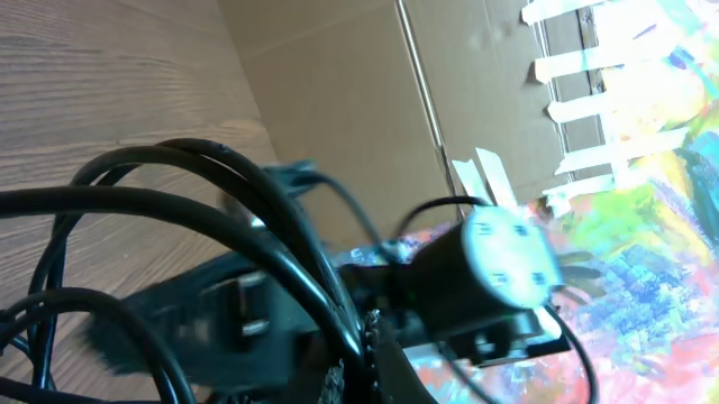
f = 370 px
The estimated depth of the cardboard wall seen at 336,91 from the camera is 95.9 cm.
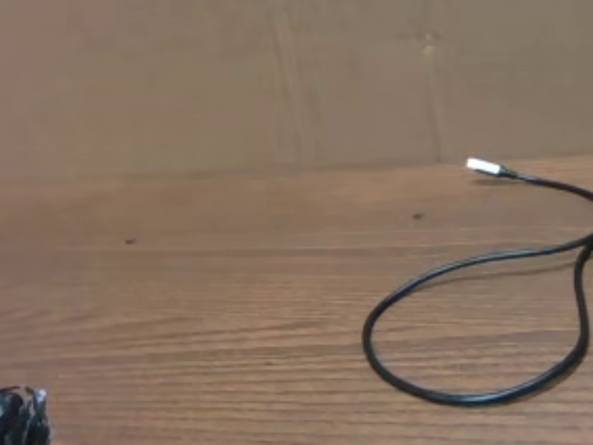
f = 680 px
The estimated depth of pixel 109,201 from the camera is 75.9 cm.
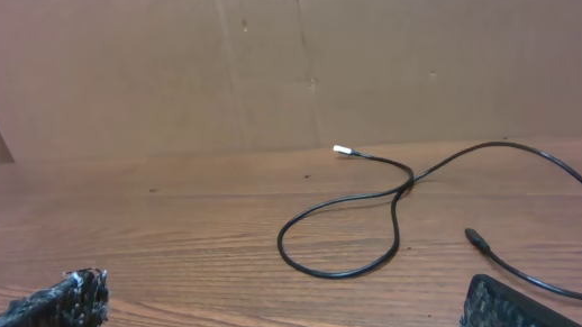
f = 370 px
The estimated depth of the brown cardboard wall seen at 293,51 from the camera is 59.3 cm.
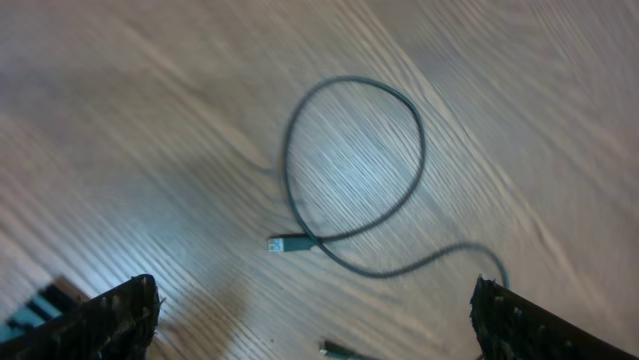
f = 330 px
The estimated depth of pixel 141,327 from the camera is 8.6 cm.
